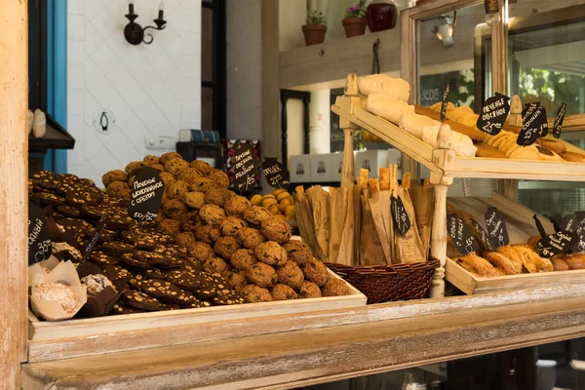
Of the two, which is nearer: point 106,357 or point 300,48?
point 106,357

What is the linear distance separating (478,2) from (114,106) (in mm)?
2995

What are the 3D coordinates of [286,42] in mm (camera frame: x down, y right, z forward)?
(-1541, -64, 7016)

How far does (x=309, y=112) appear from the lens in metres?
7.12

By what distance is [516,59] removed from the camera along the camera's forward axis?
10.7 feet

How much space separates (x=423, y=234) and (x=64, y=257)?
105 centimetres

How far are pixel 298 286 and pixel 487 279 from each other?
0.63 metres

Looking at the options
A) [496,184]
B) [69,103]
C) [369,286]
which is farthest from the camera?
[69,103]

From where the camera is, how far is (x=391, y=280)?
6.04 feet

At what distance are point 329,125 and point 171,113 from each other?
2.19 metres

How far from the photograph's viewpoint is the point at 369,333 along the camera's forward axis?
1.50m

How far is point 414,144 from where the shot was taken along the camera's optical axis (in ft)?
6.86

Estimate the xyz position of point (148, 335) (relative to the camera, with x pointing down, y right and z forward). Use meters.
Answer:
(0.26, -0.27, 1.30)

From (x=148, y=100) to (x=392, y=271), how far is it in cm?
382

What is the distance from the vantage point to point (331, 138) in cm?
711

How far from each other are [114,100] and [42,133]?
0.97 m

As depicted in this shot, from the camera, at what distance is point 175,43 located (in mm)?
5445

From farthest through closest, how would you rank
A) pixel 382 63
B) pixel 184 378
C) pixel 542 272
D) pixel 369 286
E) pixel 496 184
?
pixel 382 63
pixel 496 184
pixel 542 272
pixel 369 286
pixel 184 378

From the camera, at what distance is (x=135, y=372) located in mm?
1130

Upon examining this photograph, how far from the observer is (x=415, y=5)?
3266mm

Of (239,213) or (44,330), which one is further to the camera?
(239,213)

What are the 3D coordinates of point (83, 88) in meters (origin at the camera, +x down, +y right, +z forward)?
(-0.76, -1.49, 4.95)

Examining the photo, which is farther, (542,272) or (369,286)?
(542,272)
